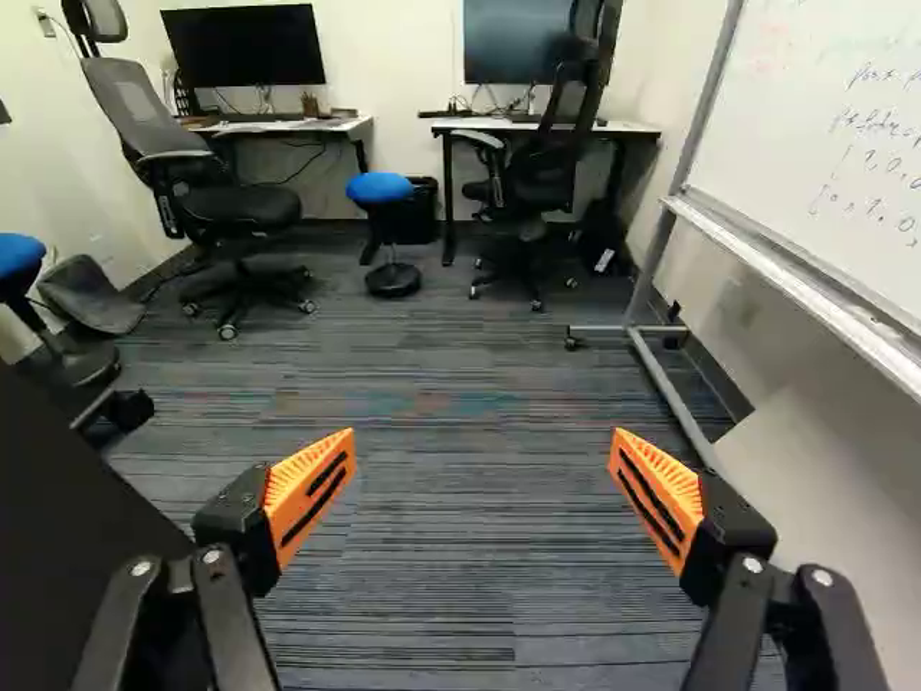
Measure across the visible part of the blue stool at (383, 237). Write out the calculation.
Real size ~ 59.3 cm
Edges: (378, 173), (388, 297)
Size in pixels = sqrt((388 - 378)**2 + (297 - 173)**2) = 124 px
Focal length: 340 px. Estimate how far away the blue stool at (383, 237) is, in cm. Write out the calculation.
Depth = focal length * real size / size in pixels = 340 * 59.3 / 124 = 162.6 cm
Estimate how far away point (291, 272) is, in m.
1.981
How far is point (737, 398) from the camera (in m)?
1.270
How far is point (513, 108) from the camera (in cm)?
206.9
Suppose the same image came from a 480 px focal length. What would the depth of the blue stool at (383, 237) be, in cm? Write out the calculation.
Depth = focal length * real size / size in pixels = 480 * 59.3 / 124 = 229.5 cm
